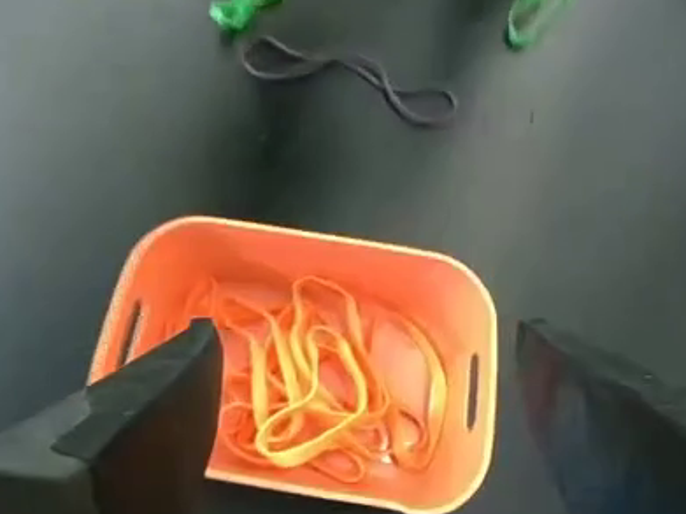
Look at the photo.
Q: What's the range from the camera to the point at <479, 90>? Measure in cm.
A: 34.8 centimetres
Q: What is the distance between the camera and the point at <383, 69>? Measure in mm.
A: 350 millimetres
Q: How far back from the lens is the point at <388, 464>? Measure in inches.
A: 9.6 inches
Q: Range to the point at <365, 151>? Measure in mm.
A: 326 millimetres
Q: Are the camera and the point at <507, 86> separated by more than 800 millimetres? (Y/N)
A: N
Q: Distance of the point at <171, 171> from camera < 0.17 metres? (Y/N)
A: N
